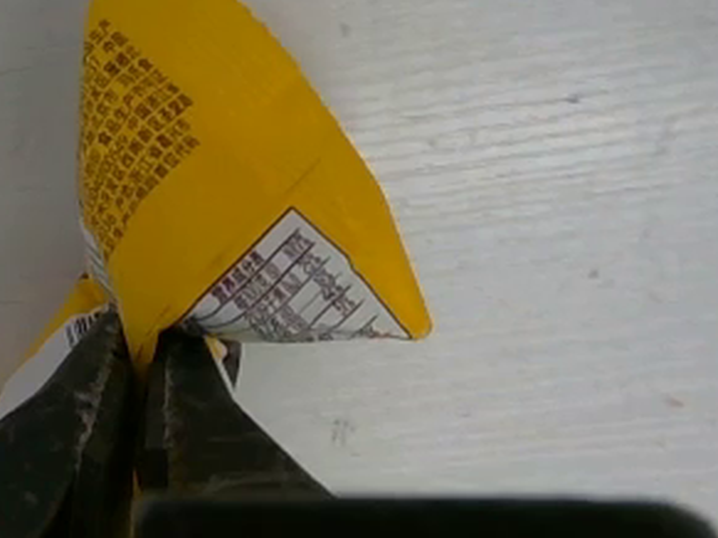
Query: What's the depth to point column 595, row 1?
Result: 17.1 centimetres
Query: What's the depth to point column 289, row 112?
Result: 12.6 centimetres
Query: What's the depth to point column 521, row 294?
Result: 19.1 centimetres
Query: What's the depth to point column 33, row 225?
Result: 17.1 centimetres
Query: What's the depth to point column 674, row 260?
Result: 19.3 centimetres
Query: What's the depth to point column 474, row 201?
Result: 18.2 centimetres
